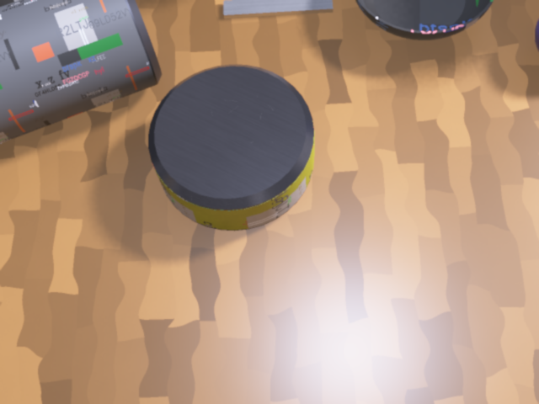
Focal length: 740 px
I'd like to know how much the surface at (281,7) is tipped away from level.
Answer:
1°
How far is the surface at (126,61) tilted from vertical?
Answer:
24°
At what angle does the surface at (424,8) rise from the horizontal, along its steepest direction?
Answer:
0°
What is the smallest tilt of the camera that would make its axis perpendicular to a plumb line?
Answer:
65°
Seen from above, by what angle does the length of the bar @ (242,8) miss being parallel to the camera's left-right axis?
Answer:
2°
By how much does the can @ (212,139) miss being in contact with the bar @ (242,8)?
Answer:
6 centimeters
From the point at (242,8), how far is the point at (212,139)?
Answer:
11 centimeters
